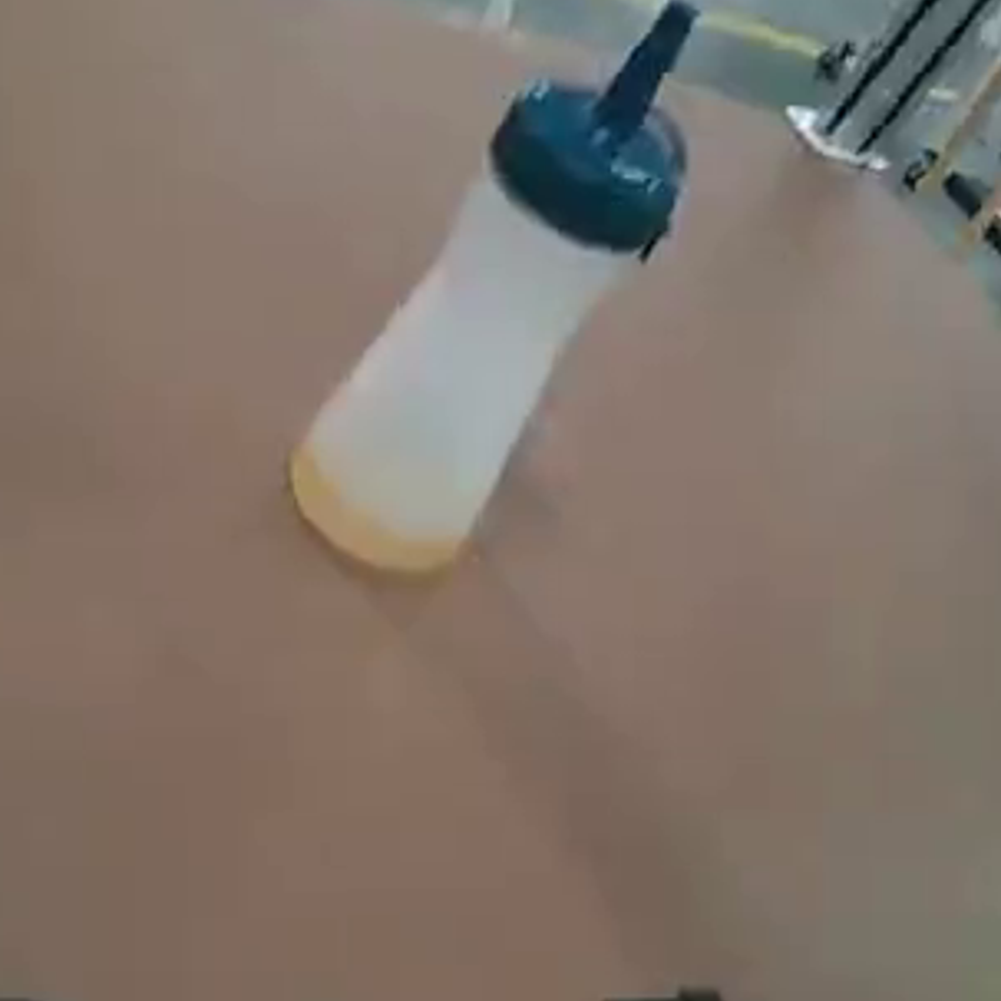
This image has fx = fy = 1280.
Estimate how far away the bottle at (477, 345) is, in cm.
39.1
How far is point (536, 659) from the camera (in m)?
0.453
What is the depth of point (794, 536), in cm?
57.2
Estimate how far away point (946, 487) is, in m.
0.662
